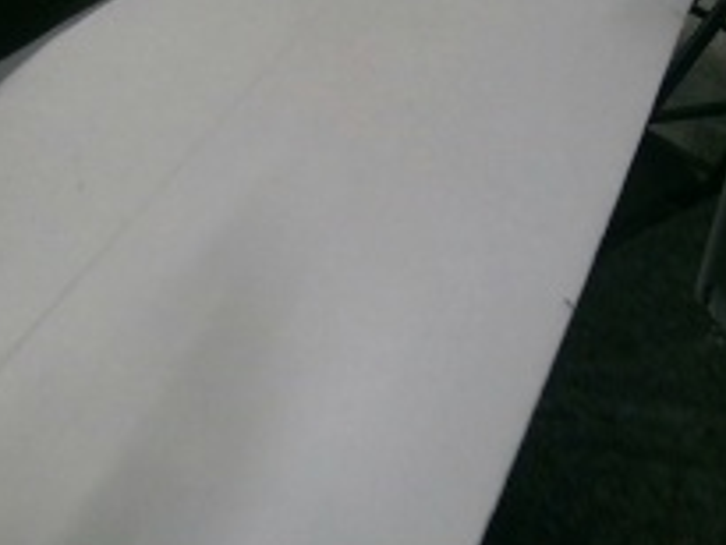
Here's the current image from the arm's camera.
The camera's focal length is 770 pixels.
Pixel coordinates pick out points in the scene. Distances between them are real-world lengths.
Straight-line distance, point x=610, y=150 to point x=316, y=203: 105 mm.
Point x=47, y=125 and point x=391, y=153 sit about 96 mm from each other.
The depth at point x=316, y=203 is 208 mm.
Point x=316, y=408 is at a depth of 180 mm.
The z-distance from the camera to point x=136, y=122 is 202 mm.
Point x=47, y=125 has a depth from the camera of 193 mm.
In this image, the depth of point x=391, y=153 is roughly 225 mm.
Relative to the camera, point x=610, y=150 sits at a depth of 255 mm.
